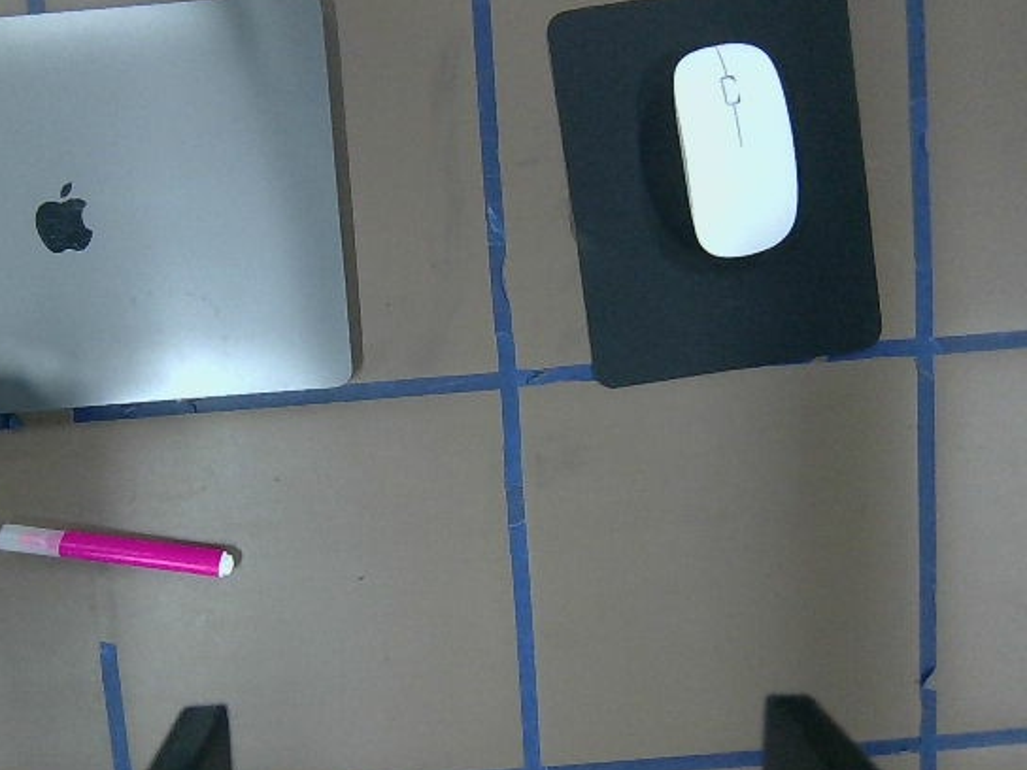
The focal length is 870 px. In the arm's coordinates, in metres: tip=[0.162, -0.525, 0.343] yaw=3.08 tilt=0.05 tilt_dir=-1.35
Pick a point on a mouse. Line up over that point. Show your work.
Mouse: pixel (731, 102)
Where the gripper would land: (458, 474)
Error right in the picture ≈ 0.147 m
Error up in the picture ≈ 0.200 m
Picture right, in the arm's axes = (cos(yaw), sin(yaw)) = (cos(3.08), sin(3.08)) = (-0.998, 0.062)
Picture up, in the arm's axes = (-sin(yaw), cos(yaw)) = (-0.062, -0.998)
Move = error right × picture right + error up × picture up = 0.147 × (-0.998, 0.062) + 0.200 × (-0.062, -0.998) = (-0.159, -0.190) m
Target = tip + move = (0.162, -0.525) + (-0.159, -0.190) = (0.003, -0.715) m
Length of the move = √((-0.159)² + (-0.190)²) = 0.248 m
Lined up already (within 0.02 m)? 0.248 ≥ 0.02, so no
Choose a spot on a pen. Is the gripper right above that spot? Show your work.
Pen: pixel (55, 544)
Where the gripper would land: (458, 474)
Error right in the picture ≈ -0.233 m
Error up in the picture ≈ -0.036 m
Picture right, in the arm's axes = (cos(yaw), sin(yaw)) = (cos(3.08), sin(3.08)) = (-0.998, 0.062)
Picture up, in the arm's axes = (-sin(yaw), cos(yaw)) = (-0.062, -0.998)
Move = error right × picture right + error up × picture up = -0.233 × (-0.998, 0.062) + (-0.036) × (-0.062, -0.998) = (0.235, 0.021) m
Target = tip + move = (0.162, -0.525) + (0.235, 0.021) = (0.397, -0.504) m
Length of the move = √(0.235² + 0.021²) = 0.236 m
Lined up (within 0.02 m)? 0.236 ≥ 0.02, so no
